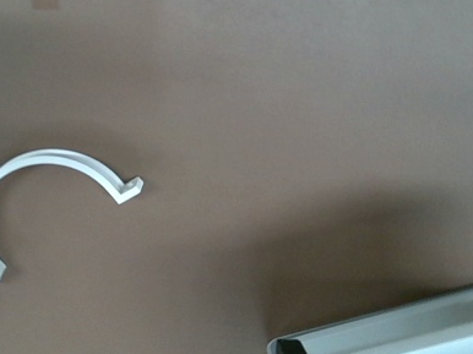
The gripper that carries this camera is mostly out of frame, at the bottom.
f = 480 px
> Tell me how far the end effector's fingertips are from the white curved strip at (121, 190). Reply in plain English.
The distance from the fingertips to the white curved strip at (121, 190) is 11.6 in.
